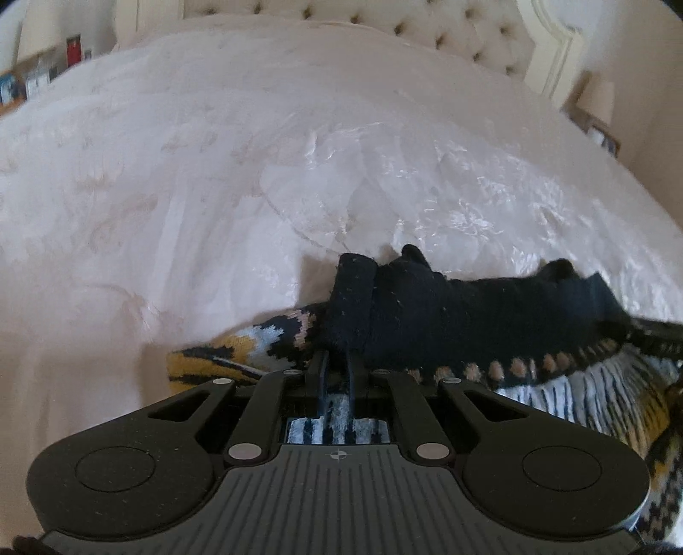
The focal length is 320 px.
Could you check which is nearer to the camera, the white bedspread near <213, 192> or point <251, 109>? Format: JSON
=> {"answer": "white bedspread near <213, 192>"}
